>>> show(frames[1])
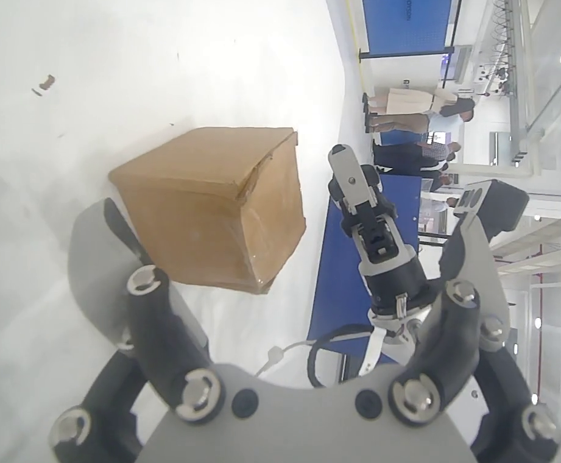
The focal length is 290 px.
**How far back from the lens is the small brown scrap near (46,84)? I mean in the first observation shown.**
~0.130 m

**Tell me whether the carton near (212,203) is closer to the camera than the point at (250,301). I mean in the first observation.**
yes

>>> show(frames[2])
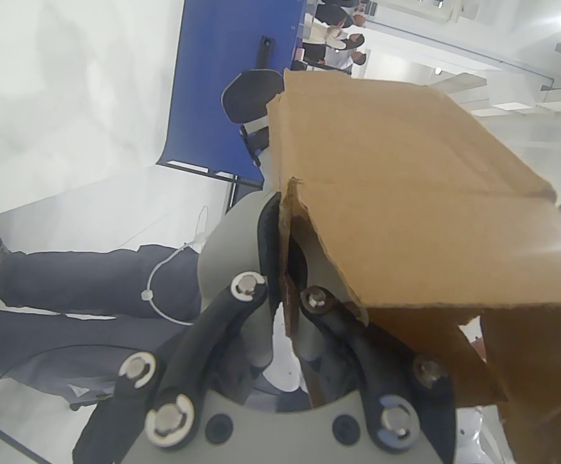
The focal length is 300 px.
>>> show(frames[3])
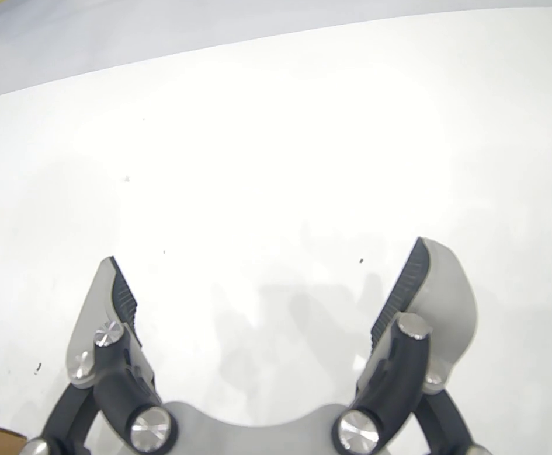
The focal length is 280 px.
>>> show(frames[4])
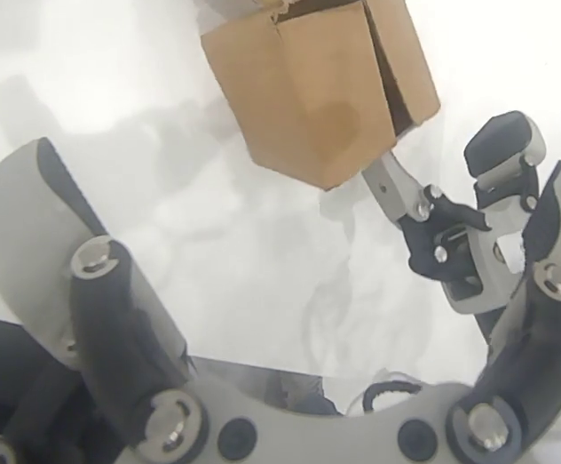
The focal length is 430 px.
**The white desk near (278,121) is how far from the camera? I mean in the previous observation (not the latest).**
~0.277 m

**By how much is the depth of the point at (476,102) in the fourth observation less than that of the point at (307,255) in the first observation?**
0.184 m

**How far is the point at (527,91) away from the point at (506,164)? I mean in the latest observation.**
~0.167 m

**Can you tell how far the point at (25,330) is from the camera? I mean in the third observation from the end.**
~0.724 m

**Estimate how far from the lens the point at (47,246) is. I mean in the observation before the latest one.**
~0.286 m

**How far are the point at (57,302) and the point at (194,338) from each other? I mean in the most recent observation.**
~0.198 m

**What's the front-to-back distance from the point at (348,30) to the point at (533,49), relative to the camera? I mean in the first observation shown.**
~1.508 m

